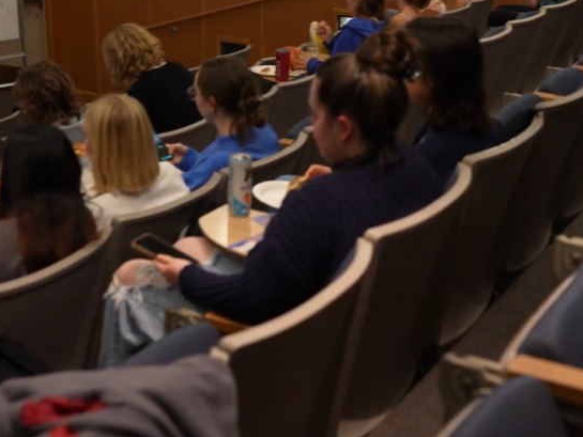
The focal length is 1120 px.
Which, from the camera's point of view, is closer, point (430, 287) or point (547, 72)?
point (430, 287)

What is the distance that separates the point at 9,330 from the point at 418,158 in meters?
0.90

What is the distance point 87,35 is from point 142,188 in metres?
7.96

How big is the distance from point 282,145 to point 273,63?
2362mm

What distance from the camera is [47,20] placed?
421 inches

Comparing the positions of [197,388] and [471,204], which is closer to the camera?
[197,388]

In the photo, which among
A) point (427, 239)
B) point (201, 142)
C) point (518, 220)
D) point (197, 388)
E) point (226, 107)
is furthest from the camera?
point (201, 142)

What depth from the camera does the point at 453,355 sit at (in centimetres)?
150

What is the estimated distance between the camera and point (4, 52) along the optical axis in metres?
10.3

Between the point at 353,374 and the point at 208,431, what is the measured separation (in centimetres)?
76

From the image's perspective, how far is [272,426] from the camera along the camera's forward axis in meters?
1.73

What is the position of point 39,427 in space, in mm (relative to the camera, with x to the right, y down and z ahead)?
(-278, 231, 1260)

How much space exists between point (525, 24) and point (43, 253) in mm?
2573

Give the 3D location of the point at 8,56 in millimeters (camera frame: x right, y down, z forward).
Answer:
(-2404, -1384, 9706)

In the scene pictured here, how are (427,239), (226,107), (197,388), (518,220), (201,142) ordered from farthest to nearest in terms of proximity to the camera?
(201,142), (226,107), (518,220), (427,239), (197,388)

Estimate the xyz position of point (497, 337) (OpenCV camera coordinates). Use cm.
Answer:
(49, 28, 264)

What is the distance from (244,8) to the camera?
939cm

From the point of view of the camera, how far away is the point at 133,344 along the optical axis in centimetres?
227

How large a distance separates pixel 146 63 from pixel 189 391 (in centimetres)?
332

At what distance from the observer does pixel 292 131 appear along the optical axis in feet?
12.3

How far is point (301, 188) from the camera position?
209 centimetres

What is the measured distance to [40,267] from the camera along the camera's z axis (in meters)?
2.53

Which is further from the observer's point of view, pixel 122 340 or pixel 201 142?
pixel 201 142
